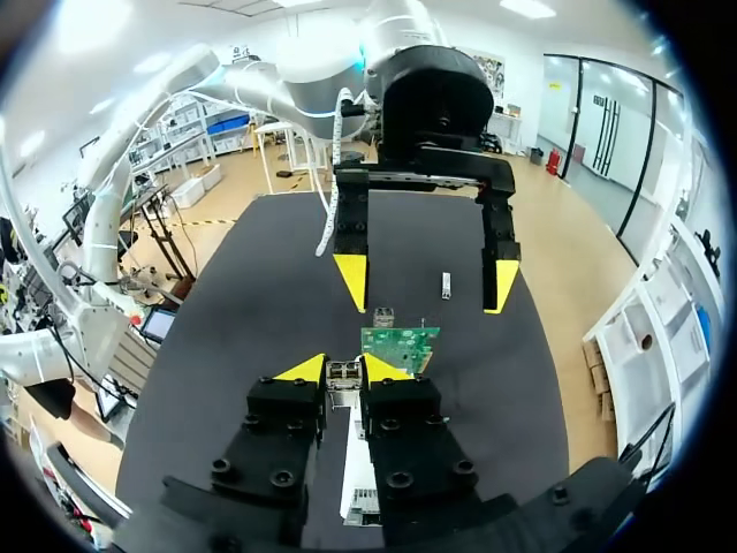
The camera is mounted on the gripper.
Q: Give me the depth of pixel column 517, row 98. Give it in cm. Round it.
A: 298cm
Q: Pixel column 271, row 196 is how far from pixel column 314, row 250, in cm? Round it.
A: 31cm
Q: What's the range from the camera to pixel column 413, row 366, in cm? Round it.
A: 24cm
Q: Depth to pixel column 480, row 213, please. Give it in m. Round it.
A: 0.58m
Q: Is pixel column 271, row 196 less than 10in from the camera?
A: no
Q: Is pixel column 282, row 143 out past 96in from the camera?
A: yes
